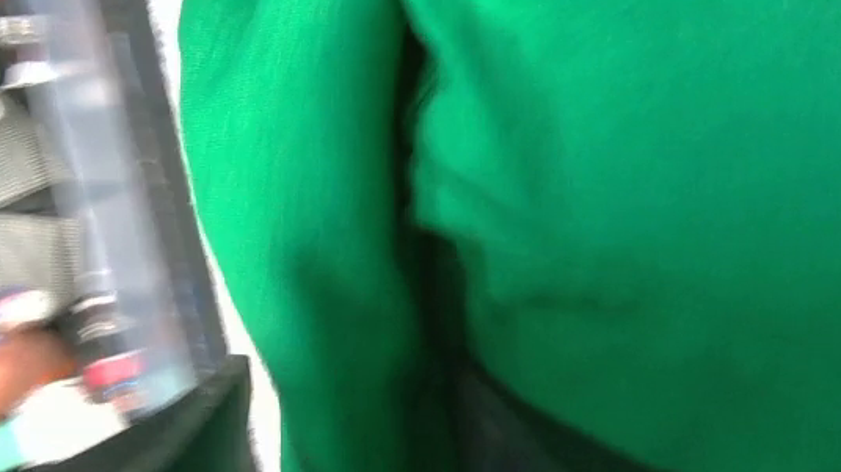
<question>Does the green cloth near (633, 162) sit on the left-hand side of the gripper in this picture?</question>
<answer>Nope.</answer>
